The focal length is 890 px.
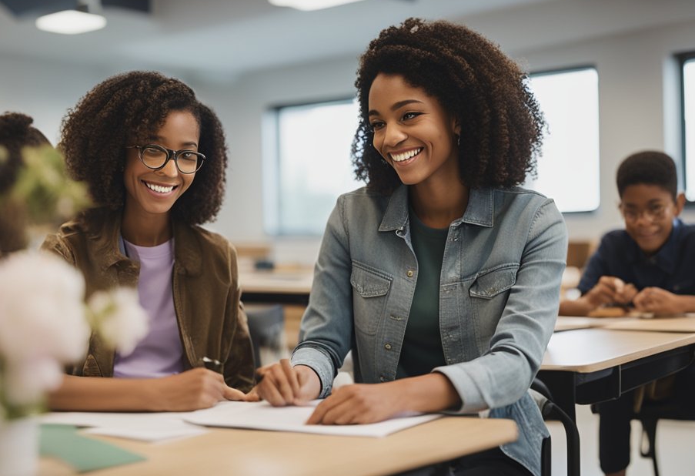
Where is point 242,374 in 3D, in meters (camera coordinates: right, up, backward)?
(-0.24, -0.32, -2.05)

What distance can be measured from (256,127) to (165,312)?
7.72 m

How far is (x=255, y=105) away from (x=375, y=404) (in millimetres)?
8462

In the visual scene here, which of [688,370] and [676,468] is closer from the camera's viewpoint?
[688,370]

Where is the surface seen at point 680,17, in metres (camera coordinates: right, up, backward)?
(2.38, 1.58, -6.46)

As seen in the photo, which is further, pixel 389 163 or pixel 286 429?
pixel 389 163

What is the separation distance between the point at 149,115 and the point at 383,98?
0.51 m

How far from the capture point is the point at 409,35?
179cm

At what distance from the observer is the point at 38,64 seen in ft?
27.5

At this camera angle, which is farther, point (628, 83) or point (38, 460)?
point (628, 83)

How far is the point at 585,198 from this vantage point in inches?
286

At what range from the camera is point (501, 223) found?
1735 millimetres

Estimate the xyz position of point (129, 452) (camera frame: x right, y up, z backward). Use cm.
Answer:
(-27, -26, -107)

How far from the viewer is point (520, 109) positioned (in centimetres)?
182

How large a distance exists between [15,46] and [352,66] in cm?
308

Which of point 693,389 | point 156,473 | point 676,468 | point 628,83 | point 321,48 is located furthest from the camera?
point 321,48

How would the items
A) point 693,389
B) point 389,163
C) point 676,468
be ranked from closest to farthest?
point 389,163 → point 693,389 → point 676,468

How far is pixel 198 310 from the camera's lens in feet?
6.43

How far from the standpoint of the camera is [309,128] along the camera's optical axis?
925 cm

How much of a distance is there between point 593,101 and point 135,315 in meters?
6.86

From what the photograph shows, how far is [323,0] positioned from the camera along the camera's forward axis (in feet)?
20.5

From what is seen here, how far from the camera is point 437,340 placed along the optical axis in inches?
68.7

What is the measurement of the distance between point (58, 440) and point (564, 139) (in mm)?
6724
